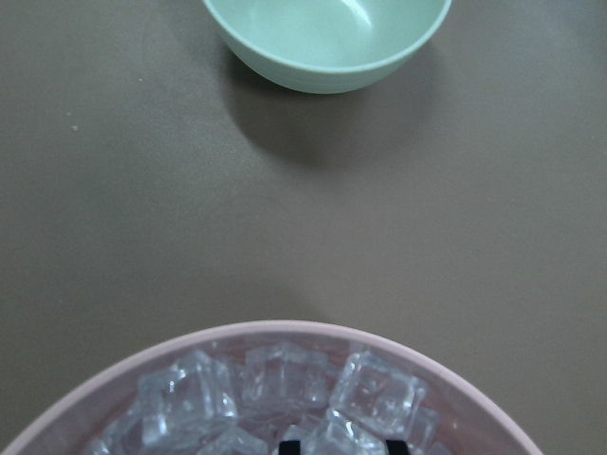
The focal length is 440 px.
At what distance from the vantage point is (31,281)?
22.5 centimetres

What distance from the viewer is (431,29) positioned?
0.215 m

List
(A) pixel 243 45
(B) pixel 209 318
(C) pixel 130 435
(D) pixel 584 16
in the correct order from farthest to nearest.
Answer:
1. (D) pixel 584 16
2. (B) pixel 209 318
3. (A) pixel 243 45
4. (C) pixel 130 435

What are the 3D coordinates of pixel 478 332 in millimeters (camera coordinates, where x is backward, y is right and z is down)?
(-239, 95, 58)

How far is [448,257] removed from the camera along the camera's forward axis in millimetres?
248

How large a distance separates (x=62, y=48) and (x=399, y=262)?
23.3 cm

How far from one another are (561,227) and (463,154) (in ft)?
0.233

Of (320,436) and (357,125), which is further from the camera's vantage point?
(357,125)

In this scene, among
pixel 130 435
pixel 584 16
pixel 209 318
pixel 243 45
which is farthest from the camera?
pixel 584 16

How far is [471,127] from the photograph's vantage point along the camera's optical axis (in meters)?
0.269

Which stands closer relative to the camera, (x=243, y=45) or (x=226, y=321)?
(x=243, y=45)

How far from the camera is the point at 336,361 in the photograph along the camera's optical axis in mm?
158

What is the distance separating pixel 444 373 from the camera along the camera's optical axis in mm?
162

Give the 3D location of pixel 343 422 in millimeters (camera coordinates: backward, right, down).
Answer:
(-156, 14, 70)

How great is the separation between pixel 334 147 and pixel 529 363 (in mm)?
161

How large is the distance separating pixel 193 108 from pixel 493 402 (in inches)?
9.10

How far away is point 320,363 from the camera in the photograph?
0.158 metres

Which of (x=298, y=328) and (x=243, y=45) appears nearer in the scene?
(x=298, y=328)

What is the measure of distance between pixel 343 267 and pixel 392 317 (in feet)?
0.121

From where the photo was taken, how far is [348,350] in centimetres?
15.6

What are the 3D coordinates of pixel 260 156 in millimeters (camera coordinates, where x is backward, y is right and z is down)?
(-252, -26, -40)

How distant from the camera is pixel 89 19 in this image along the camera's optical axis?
0.265 m

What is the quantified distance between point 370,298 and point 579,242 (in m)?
0.131
